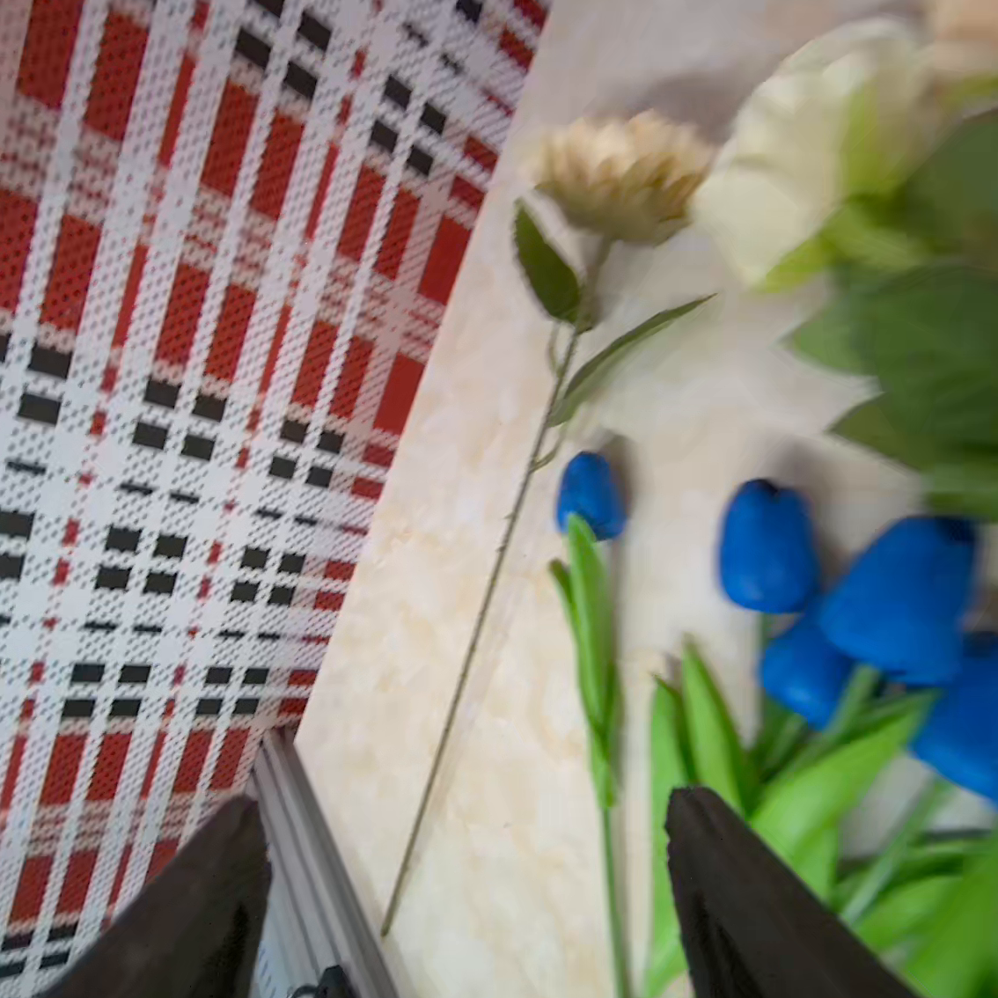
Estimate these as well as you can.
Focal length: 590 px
required lateral move for the stem at (875, 879): Right
the stem at (875, 879) forward offset from fingertips along the approach axis: 2.0 inches
Wrist-cam up/down from the gripper axis toward the stem at (875, 879): Down
